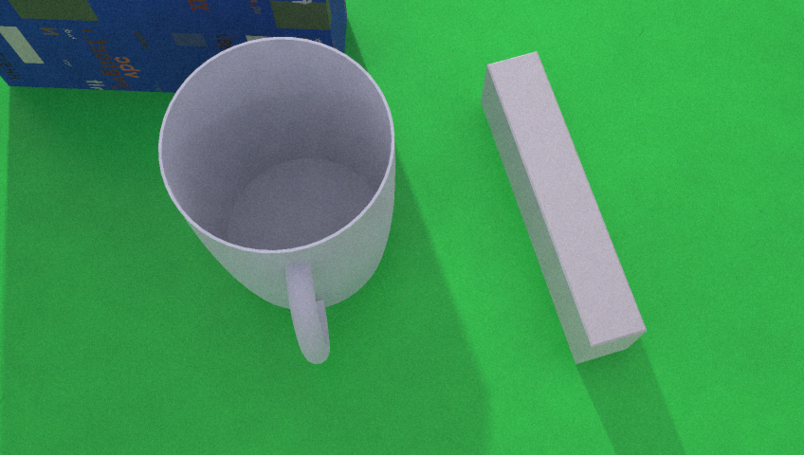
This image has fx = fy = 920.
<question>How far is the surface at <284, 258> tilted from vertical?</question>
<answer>0 deg.</answer>
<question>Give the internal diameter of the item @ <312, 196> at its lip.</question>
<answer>9 centimeters.</answer>
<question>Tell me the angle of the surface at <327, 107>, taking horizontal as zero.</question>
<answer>88 deg.</answer>
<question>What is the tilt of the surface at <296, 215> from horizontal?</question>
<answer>0 deg.</answer>
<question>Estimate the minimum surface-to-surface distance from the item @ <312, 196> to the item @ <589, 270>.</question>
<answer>6 centimeters.</answer>
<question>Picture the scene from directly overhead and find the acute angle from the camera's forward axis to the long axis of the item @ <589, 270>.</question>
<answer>15 deg.</answer>
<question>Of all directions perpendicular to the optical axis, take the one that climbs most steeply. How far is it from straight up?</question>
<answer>71 deg.</answer>
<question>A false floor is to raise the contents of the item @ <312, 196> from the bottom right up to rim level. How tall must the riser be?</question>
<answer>11 centimeters.</answer>
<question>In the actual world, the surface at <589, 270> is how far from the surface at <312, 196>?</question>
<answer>14 centimeters.</answer>
